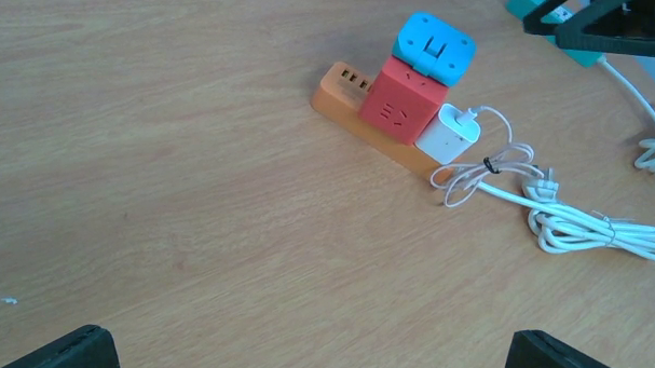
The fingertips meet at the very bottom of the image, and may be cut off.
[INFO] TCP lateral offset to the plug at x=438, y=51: 10.4cm to the right
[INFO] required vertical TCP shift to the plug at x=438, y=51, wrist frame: 3.1cm up
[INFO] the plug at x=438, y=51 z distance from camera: 35.6cm
